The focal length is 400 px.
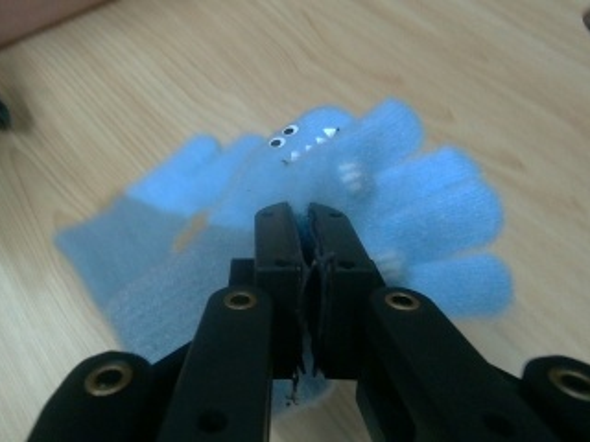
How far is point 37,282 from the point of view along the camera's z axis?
0.631 ft

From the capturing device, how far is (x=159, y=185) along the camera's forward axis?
0.717 feet

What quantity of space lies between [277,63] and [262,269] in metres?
0.23

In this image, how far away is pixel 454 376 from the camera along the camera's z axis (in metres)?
0.06

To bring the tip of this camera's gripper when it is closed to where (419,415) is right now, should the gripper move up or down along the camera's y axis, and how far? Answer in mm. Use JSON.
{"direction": "down", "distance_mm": 20}

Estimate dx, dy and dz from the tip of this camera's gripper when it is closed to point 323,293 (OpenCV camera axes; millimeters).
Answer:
(7, 8, -31)

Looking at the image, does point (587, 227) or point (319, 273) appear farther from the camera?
point (587, 227)

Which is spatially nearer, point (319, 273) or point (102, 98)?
point (319, 273)

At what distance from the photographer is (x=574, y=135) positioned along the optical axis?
26.1cm

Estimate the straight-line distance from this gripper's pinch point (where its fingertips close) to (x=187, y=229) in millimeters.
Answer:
108

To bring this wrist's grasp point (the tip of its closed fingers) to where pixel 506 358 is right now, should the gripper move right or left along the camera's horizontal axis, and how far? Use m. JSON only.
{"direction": "right", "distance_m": 0.098}

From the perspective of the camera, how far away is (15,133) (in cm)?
23.5

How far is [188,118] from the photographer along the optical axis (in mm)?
249

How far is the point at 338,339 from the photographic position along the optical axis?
8.0 cm

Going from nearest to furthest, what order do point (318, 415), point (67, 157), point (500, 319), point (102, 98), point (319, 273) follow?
1. point (319, 273)
2. point (318, 415)
3. point (500, 319)
4. point (67, 157)
5. point (102, 98)

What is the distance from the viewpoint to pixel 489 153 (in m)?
0.25

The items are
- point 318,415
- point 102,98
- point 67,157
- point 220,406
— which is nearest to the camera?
point 220,406

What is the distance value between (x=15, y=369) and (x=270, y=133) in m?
0.18

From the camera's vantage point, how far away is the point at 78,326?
18.4 centimetres

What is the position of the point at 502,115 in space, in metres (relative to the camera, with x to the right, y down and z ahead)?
(0.130, -0.067, 0.266)

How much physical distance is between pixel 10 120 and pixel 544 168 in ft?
1.03

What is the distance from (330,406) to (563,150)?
206 millimetres

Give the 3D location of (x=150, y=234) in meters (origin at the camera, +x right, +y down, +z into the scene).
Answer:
(-0.076, 0.007, 0.204)

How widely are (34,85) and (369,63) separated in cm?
22.9

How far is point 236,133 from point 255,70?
0.06m

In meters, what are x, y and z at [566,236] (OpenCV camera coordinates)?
(0.144, 0.008, 0.227)
